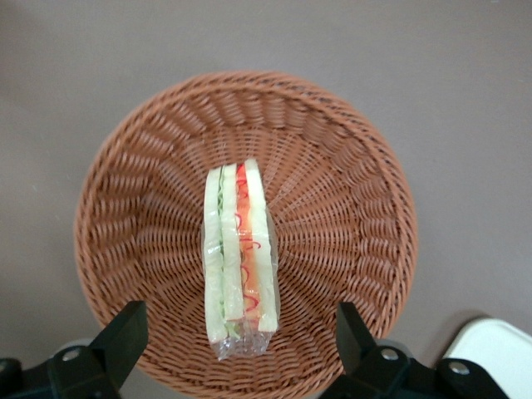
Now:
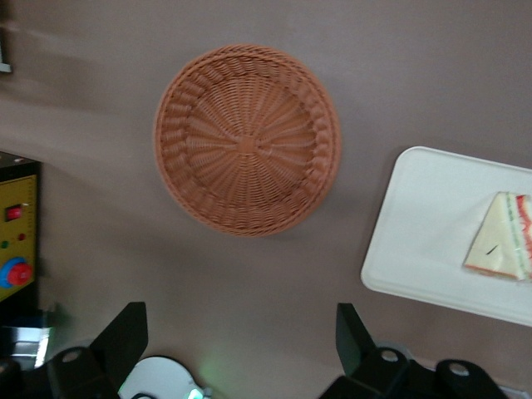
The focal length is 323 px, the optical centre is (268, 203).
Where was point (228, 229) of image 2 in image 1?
[170, 378]
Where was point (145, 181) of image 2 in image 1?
[50, 239]
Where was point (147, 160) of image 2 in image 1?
[68, 207]
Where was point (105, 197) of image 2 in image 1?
out of view
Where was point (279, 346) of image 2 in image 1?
out of view
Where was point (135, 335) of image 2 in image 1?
on the gripper
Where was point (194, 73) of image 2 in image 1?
[206, 100]
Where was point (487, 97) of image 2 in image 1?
out of view
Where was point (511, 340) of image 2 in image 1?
out of view
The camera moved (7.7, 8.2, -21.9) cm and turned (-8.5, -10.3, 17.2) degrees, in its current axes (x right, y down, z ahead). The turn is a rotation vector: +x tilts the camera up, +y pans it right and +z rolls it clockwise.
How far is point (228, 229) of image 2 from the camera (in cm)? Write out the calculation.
Match in image 1: (170, 378)
Lens distortion: small
Without the rotation = (170, 378) rotated by (8.5, 10.3, -17.2) degrees = (278, 328)
Shift in y = 328 - 229 = 99 px
Pixels from centre = 328 - 203 = 125 px
Depth = (focal length * move down - pixels from centre * move ahead) / shift = (323 * 8.2 - 125 * (-21.9)) / 99 = (2648.6 - (-2737.5)) / 99 = 5386.1 / 99 = 54.4 cm
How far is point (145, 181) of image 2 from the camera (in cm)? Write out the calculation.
Match in image 1: (50, 239)
Lens distortion: small
Without the rotation = (50, 239) rotated by (8.5, 10.3, -17.2) degrees = (139, 238)
Shift in y = 238 - 181 = 57 px
Pixels from centre = 238 - 203 = 35 px
Depth = (focal length * move down - pixels from centre * move ahead) / shift = (323 * 8.2 - 35 * (-21.9)) / 57 = (2648.6 - (-766.5)) / 57 = 3415.1 / 57 = 59.9 cm
